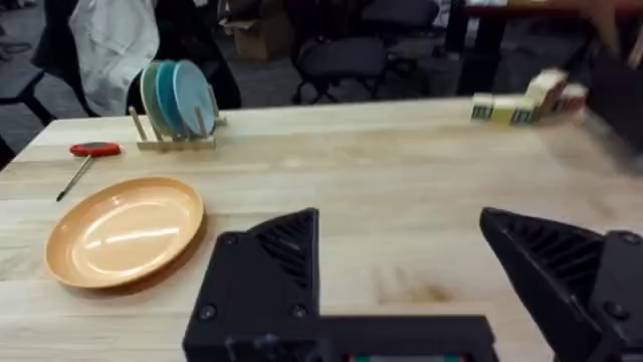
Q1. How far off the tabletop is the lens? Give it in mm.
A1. 346 mm

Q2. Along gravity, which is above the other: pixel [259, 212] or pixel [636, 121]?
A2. pixel [636, 121]

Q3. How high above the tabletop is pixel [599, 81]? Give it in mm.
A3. 74 mm

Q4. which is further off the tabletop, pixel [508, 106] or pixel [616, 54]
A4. pixel [616, 54]

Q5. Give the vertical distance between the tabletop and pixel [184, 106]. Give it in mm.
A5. 44 mm

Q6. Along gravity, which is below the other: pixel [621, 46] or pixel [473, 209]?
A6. pixel [473, 209]

